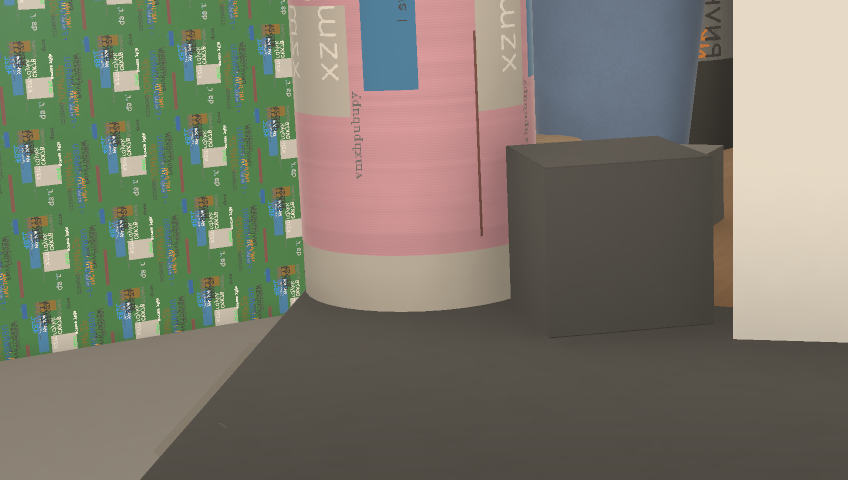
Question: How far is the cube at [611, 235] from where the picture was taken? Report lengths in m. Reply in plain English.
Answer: From the lens, the cube at [611, 235] is about 0.34 meters away.

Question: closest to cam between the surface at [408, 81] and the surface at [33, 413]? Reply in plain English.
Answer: The nearer to the camera, of the surface at [408, 81] and the surface at [33, 413], is the surface at [408, 81].

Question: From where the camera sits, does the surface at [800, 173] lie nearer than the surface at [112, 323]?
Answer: Yes.

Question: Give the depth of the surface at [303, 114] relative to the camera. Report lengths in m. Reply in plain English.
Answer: The estimated depth of the surface at [303, 114] from the camera is 0.38 meters.

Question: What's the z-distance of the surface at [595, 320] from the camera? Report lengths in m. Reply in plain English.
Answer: The surface at [595, 320] has a depth from the camera of 0.34 meters.

